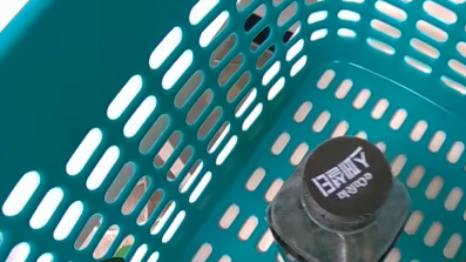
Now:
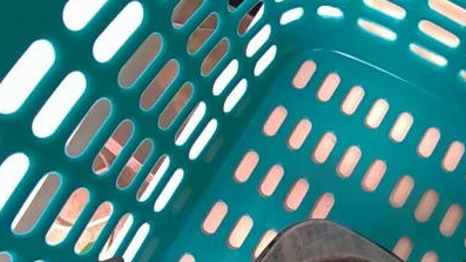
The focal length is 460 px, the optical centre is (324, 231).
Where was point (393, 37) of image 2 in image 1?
[392, 51]
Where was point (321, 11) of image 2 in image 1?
[339, 32]
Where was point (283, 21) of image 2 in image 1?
[312, 38]
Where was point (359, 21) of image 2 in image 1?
[368, 39]
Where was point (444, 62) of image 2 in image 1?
[429, 70]
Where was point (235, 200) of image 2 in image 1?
[271, 166]
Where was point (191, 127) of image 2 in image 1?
[246, 105]
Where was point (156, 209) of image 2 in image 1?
[217, 163]
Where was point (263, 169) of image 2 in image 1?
[293, 145]
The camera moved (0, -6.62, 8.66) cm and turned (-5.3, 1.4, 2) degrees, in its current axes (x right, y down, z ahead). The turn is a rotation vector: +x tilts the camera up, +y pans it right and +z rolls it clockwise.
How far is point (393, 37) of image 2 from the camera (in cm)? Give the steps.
Same point in image 1: (392, 51)
Lens distortion: small
With the camera's turn undone = (392, 51) rotated by (5.3, -1.4, -2) degrees = (376, -2)
Disparity in y = -2 − 37 = -39 px
Pixels from centre = -2 − 231 = -233 px
Depth = (focal length × move down − pixels from centre × move ahead) ÷ disparity = (460 × (-6.62) − (-233) × 8.66) ÷ (-39) = (-3045.2 − (-2017.78)) ÷ (-39) = -1027.42 ÷ (-39) = 26.3 cm
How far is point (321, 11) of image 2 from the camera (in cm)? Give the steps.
Same point in image 1: (339, 32)
Lens distortion: small
With the camera's turn undone = (339, 32) rotated by (5.3, -1.4, -2) degrees = (320, -21)
Disparity in y = -21 − 11 = -32 px
Pixels from centre = -21 − 231 = -252 px
Depth = (focal length × move down − pixels from centre × move ahead) ÷ disparity = (460 × (-6.62) − (-252) × 8.66) ÷ (-32) = (-3045.2 − (-2182.32)) ÷ (-32) = -862.88 ÷ (-32) = 27.0 cm
